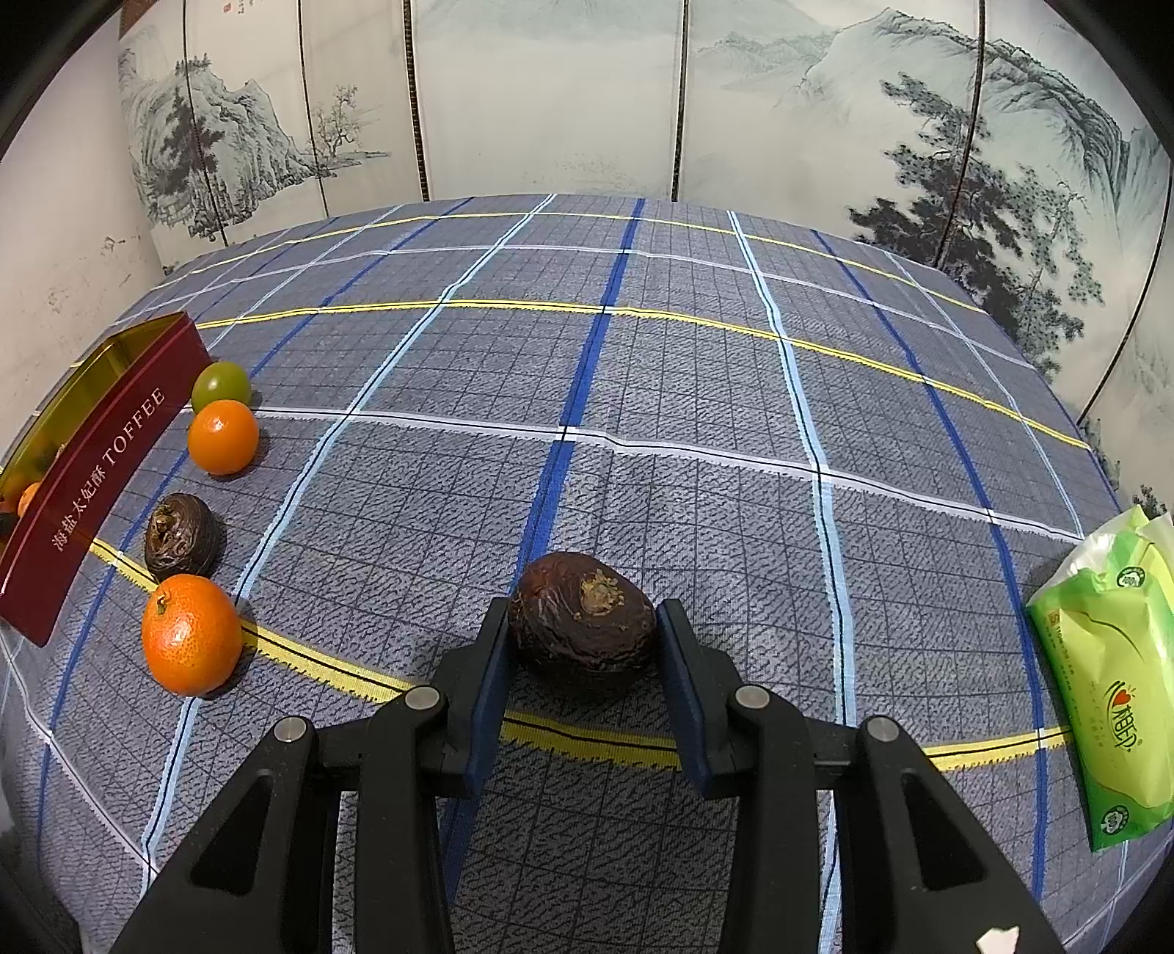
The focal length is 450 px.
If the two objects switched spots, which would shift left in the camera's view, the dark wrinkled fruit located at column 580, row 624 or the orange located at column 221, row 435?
the dark wrinkled fruit

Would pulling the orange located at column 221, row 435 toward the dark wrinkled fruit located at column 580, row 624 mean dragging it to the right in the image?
yes

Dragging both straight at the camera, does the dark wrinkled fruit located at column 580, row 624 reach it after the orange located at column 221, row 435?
no

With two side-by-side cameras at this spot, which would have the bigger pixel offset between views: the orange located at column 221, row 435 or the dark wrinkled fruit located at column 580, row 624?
the dark wrinkled fruit

